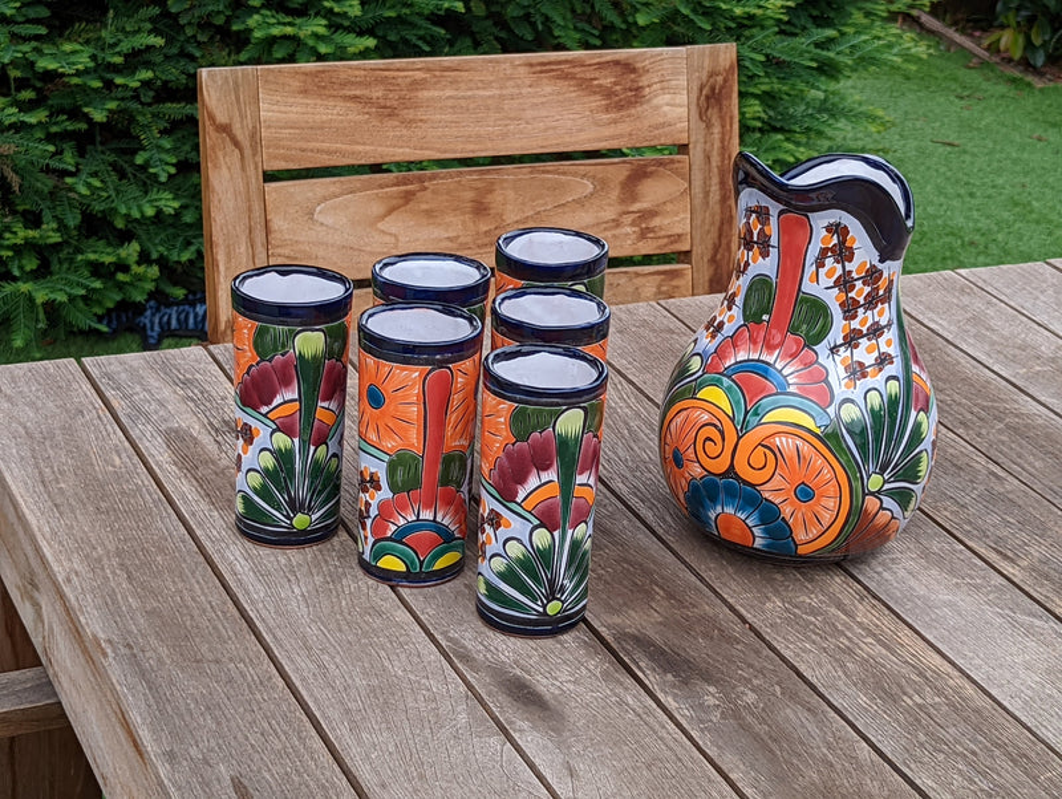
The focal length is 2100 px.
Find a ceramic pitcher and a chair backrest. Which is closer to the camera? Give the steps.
Ceramic pitcher: at (803, 372), depth ~ 120.4 cm
Chair backrest: at (470, 195), depth ~ 174.6 cm
Comparison: 120.4 < 174.6
Closer to the camera: ceramic pitcher
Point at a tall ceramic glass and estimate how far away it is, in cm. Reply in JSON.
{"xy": [538, 485], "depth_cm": 112.6}
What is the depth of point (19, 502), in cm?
127.1
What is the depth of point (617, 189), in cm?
179.7
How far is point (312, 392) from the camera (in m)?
1.197
